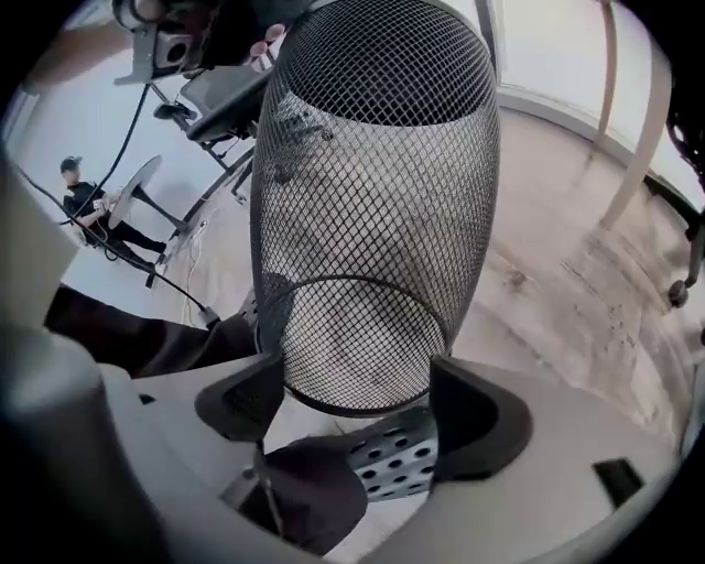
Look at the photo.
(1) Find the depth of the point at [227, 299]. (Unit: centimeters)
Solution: Roughly 46.0 centimeters.
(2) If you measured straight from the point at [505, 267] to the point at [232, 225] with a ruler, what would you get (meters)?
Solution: The distance is about 1.006 meters.
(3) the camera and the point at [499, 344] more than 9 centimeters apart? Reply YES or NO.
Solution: YES
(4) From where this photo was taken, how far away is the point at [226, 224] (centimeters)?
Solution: Approximately 74.5 centimeters.
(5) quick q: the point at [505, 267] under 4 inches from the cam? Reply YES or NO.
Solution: NO
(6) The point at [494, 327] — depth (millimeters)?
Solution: It's roughly 207 millimeters from the lens.
